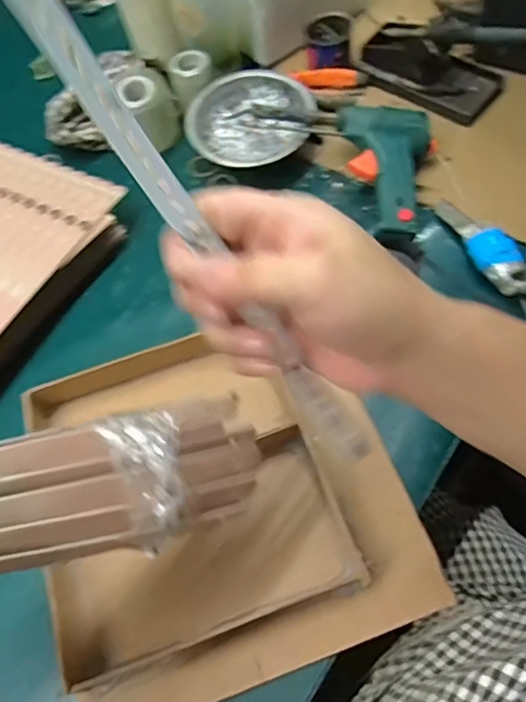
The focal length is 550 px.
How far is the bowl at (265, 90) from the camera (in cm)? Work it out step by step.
Edges: (186, 110), (317, 110)
Physical span ≈ 13.6 cm
Span in pixels = 317 − 186 = 131 px
Depth = focal length × physical span ÷ span in pixels = 550 × 13.6 ÷ 131 = 57.1 cm
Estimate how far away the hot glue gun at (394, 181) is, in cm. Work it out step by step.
Edges: (381, 106), (381, 239)
Physical span ≈ 12.4 cm
Span in pixels = 239 − 106 = 133 px
Depth = focal length × physical span ÷ span in pixels = 550 × 12.4 ÷ 133 = 51.3 cm
